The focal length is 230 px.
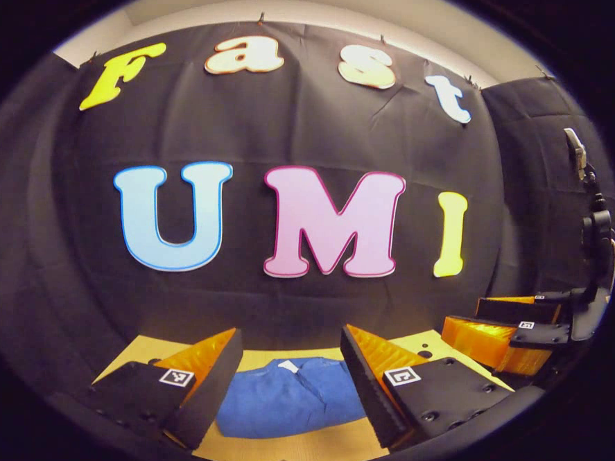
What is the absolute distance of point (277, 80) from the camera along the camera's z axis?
1.556ft

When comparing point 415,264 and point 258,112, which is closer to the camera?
point 258,112

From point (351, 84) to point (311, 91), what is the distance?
5.08 inches

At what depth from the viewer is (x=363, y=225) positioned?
571 millimetres

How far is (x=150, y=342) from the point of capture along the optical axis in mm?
554

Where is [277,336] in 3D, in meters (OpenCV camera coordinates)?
(-0.089, 0.377, 0.618)

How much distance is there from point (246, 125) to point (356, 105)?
307mm

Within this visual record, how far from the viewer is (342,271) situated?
23.29 inches

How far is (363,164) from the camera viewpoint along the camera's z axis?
1.794ft

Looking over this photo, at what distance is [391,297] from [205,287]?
557 millimetres

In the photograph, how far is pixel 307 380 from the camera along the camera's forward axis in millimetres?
466

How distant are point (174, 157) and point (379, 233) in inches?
23.46

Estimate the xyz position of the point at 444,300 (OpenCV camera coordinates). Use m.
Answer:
(0.510, 0.284, 0.664)

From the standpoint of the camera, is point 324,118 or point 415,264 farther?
point 415,264

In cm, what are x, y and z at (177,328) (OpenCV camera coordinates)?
(-42.1, 36.7, 57.0)

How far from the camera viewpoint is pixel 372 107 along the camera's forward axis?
20.62 inches

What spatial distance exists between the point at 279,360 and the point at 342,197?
55.7cm

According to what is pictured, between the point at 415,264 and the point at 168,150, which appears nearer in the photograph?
the point at 168,150

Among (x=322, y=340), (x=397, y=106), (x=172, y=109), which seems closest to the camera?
(x=172, y=109)

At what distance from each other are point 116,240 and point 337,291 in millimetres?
681

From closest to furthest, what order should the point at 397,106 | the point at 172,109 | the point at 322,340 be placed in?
the point at 172,109 < the point at 397,106 < the point at 322,340

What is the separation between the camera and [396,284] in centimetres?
62.2

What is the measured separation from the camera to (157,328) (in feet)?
1.833
